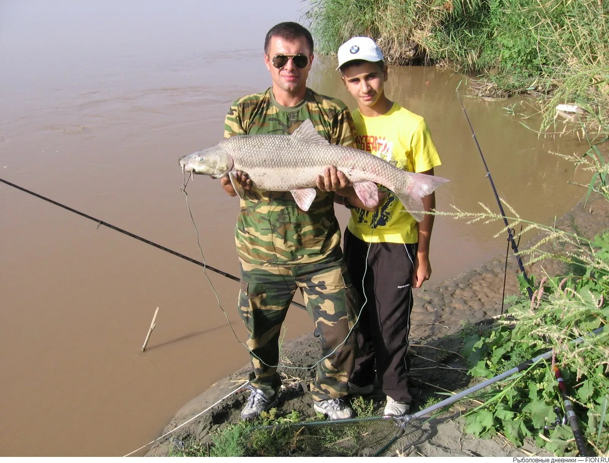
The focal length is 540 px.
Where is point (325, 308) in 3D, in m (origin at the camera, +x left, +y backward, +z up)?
(-0.12, -2.93, -0.42)

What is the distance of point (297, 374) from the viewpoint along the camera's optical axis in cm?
363

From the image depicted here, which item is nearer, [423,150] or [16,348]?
[423,150]

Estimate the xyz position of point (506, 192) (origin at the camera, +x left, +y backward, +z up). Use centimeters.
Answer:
(-254, -678, 49)

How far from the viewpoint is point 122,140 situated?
840cm

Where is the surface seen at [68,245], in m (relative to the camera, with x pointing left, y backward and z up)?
(2.50, -5.71, -0.15)

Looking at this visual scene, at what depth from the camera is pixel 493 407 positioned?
2801 mm

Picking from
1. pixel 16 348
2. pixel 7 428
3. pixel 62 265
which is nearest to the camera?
pixel 7 428

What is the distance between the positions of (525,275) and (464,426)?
956 mm

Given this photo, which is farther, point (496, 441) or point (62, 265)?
point (62, 265)

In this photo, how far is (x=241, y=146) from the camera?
2.68 m

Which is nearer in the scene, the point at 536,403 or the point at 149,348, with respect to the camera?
the point at 536,403

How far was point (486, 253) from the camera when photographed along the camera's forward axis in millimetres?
5562

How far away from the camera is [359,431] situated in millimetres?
2916

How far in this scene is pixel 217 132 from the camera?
345 inches

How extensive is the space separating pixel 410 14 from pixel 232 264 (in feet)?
26.1

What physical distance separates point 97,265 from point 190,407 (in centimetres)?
226

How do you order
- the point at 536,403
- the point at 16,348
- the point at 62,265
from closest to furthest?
the point at 536,403 < the point at 16,348 < the point at 62,265

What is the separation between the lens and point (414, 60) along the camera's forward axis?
12.4 m

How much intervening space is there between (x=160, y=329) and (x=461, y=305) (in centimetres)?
254

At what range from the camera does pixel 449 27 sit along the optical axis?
36.5 ft

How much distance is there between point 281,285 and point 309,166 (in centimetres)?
68

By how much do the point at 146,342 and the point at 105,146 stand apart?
474cm
